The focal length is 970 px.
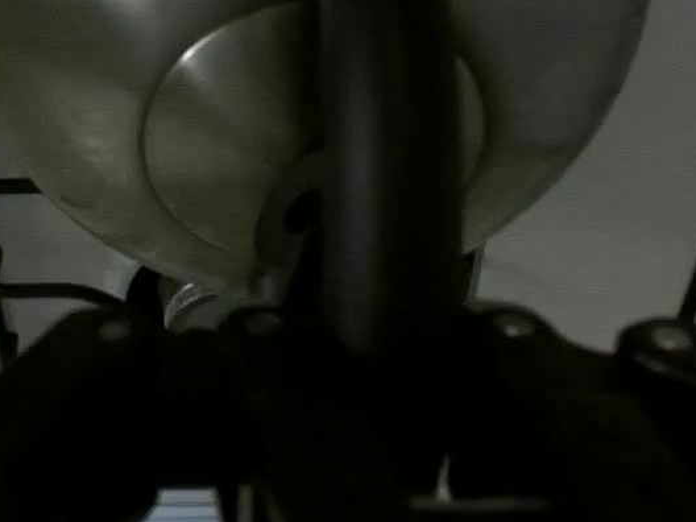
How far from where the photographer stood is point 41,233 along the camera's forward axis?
42.7cm

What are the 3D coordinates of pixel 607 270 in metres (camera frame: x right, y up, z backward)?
(0.117, -0.003, -0.483)

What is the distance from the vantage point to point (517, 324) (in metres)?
0.14

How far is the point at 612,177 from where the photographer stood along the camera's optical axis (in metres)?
0.45

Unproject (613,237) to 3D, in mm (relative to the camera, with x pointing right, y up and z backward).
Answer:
(117, 12, -471)

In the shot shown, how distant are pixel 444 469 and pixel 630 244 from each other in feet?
1.16

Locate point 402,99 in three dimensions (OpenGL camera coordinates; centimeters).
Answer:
(0.7, 2.1, -12.6)

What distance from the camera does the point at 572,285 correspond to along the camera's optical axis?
0.49 metres

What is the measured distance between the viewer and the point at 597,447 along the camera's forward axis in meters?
0.10

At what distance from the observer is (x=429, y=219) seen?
0.13 meters

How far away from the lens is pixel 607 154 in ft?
1.44

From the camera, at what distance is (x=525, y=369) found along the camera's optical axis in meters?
0.12

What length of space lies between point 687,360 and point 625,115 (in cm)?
31.5

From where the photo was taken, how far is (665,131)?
43.5 centimetres
